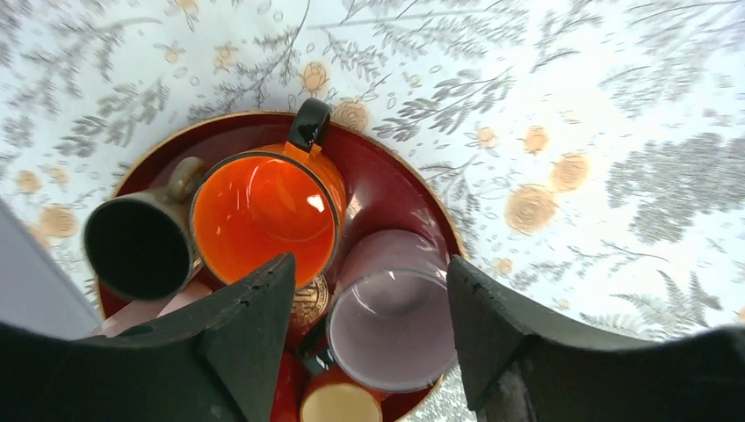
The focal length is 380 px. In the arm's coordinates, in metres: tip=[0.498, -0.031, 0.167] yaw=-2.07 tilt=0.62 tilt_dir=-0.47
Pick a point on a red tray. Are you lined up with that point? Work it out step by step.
Red tray: pixel (386, 189)
Spot straight below the gripper: (375, 189)
Error right in the picture ≈ 0.009 m
Error up in the picture ≈ 0.000 m
Picture right, in the arm's axes = (cos(yaw), sin(yaw)) = (cos(-2.07), sin(-2.07)) = (-0.479, -0.878)
Picture up, in the arm's axes = (-sin(yaw), cos(yaw)) = (0.878, -0.479)
Move = error right × picture right + error up × picture up = 0.009 × (-0.479, -0.878) + 0.000 × (0.878, -0.479) = (-0.004, -0.008) m
Target = tip + move = (0.498, -0.031) + (-0.004, -0.008) = (0.494, -0.039) m
Length of the move = √((-0.004)² + (-0.008)²) = 0.009 m
Lined up (within 0.02 m)? 0.009 < 0.02, so yes
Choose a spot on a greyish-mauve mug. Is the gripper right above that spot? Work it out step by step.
Greyish-mauve mug: pixel (391, 321)
Spot straight below the gripper: (375, 189)
Error right in the picture ≈ 0.012 m
Error up in the picture ≈ -0.108 m
Picture right, in the arm's axes = (cos(yaw), sin(yaw)) = (cos(-2.07), sin(-2.07)) = (-0.479, -0.878)
Picture up, in the arm's axes = (-sin(yaw), cos(yaw)) = (0.878, -0.479)
Move = error right × picture right + error up × picture up = 0.012 × (-0.479, -0.878) + (-0.108) × (0.878, -0.479) = (-0.101, 0.041) m
Target = tip + move = (0.498, -0.031) + (-0.101, 0.041) = (0.397, 0.010) m
Length of the move = √((-0.101)² + 0.041²) = 0.109 m
Lined up (within 0.02 m)? 0.109 ≥ 0.02, so no
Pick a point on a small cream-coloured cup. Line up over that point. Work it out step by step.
Small cream-coloured cup: pixel (338, 405)
Spot straight below the gripper: (375, 189)
Error right in the picture ≈ -0.028 m
Error up in the picture ≈ -0.160 m
Picture right, in the arm's axes = (cos(yaw), sin(yaw)) = (cos(-2.07), sin(-2.07)) = (-0.479, -0.878)
Picture up, in the arm's axes = (-sin(yaw), cos(yaw)) = (0.878, -0.479)
Move = error right × picture right + error up × picture up = -0.028 × (-0.479, -0.878) + (-0.160) × (0.878, -0.479) = (-0.127, 0.101) m
Target = tip + move = (0.498, -0.031) + (-0.127, 0.101) = (0.371, 0.070) m
Length of the move = √((-0.127)² + 0.101²) = 0.162 m
Lined up before moving (within 0.02 m)? 0.162 ≥ 0.02, so no
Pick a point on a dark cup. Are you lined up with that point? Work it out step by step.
Dark cup: pixel (137, 250)
Spot straight below the gripper: (375, 189)
Error right in the picture ≈ -0.147 m
Error up in the picture ≈ -0.024 m
Picture right, in the arm's axes = (cos(yaw), sin(yaw)) = (cos(-2.07), sin(-2.07)) = (-0.479, -0.878)
Picture up, in the arm's axes = (-sin(yaw), cos(yaw)) = (0.878, -0.479)
Move = error right × picture right + error up × picture up = -0.147 × (-0.479, -0.878) + (-0.024) × (0.878, -0.479) = (0.049, 0.141) m
Target = tip + move = (0.498, -0.031) + (0.049, 0.141) = (0.547, 0.110) m
Length of the move = √(0.049² + 0.141²) = 0.149 m
Lined up (within 0.02 m)? 0.149 ≥ 0.02, so no
